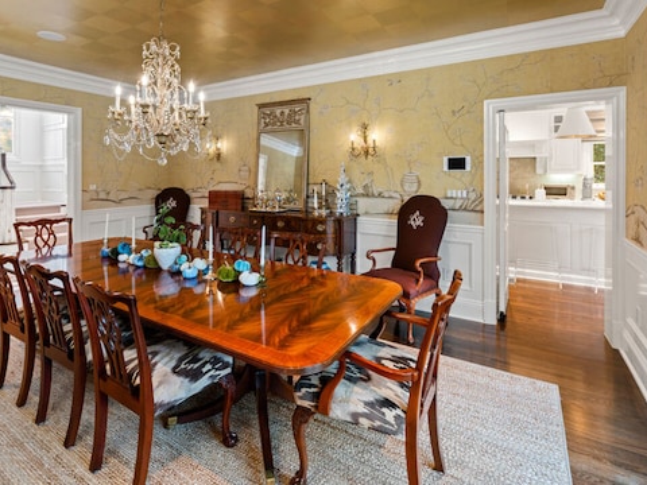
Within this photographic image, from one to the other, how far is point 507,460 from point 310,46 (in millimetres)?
3701

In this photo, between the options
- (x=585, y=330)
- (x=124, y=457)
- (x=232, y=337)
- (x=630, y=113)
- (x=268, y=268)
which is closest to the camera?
(x=232, y=337)

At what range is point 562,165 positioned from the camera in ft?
21.5

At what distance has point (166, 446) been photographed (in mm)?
2080

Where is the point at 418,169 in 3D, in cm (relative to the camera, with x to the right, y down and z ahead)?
(96, -75, 444)

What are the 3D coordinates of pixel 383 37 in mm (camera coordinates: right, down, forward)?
(535, -1865, 3930)

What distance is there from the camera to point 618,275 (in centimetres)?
366

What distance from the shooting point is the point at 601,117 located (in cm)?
660

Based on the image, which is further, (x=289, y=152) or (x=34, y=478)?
(x=289, y=152)

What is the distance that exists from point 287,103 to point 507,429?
161 inches

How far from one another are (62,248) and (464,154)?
3.71 metres

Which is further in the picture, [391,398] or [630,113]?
[630,113]

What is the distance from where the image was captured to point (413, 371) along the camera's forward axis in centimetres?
160

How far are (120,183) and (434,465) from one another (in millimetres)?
5278

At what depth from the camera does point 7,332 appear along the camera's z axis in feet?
8.24

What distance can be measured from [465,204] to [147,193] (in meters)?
4.37

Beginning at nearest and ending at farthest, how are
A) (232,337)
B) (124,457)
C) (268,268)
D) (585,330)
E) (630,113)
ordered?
(232,337) → (124,457) → (268,268) → (630,113) → (585,330)

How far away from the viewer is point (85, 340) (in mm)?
2131

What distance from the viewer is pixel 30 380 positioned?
7.72 ft

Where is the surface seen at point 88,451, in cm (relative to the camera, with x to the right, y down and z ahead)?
(-115, 102, 200)

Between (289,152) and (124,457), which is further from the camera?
(289,152)

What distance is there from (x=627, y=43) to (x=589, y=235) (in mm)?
2818

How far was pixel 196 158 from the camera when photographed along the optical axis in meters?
6.05
